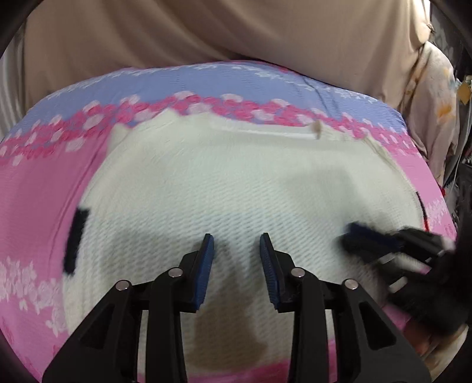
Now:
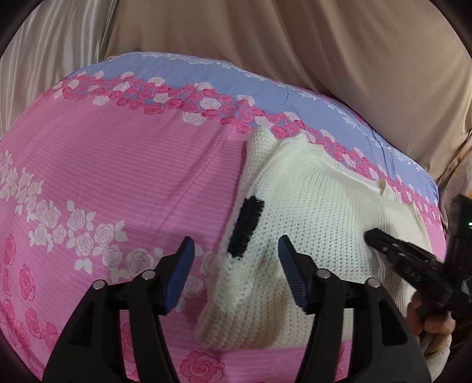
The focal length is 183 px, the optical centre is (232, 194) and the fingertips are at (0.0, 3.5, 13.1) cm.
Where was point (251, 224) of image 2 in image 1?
[75, 239]
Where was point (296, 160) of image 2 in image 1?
[150, 144]
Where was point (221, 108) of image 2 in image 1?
[102, 121]
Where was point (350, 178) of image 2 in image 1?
[262, 134]
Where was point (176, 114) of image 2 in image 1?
[63, 147]
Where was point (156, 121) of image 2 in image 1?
[49, 162]
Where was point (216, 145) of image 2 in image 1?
[87, 164]
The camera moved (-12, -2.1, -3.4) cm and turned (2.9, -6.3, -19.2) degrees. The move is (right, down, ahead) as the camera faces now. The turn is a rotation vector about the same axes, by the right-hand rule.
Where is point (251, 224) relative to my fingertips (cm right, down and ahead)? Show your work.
In image 1: (75, 239)
Lens distortion: too large to triangulate
Estimated depth ≈ 13.4 cm
Right of the camera = (x - centre x) × depth / focal length = (251 - 232) × 13.4 / 183 = 1.4 cm
Down from the camera = (y - centre y) × depth / focal length = (224 - 194) × 13.4 / 183 = 2.2 cm
From the fingertips = (right, down, depth) - fingertips = (1.4, 2.2, 13.4) - (0.0, 3.5, 13.1) = (1.4, -1.3, 0.3) cm
Between the fingers? maybe
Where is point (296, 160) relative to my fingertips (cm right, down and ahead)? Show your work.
In image 1: (150, 144)
Lens distortion: too large to triangulate
Estimated depth ≈ 20.7 cm
Right of the camera ≈ 7.7 cm
Down from the camera ≈ -4.1 cm
From the fingertips = (right, down, depth) - fingertips = (7.7, -4.1, 20.7) - (0.0, 3.5, 13.1) = (7.7, -7.6, 7.6) cm
Between the fingers? no
